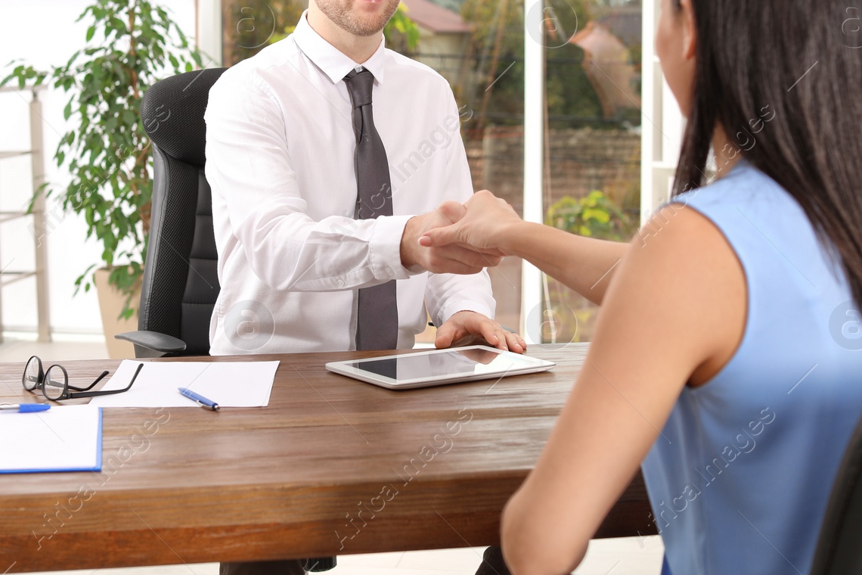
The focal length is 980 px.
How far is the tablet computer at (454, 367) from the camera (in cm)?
145.8
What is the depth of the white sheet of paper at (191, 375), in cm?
137.3
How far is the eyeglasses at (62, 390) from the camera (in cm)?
136.2
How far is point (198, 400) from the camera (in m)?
1.285
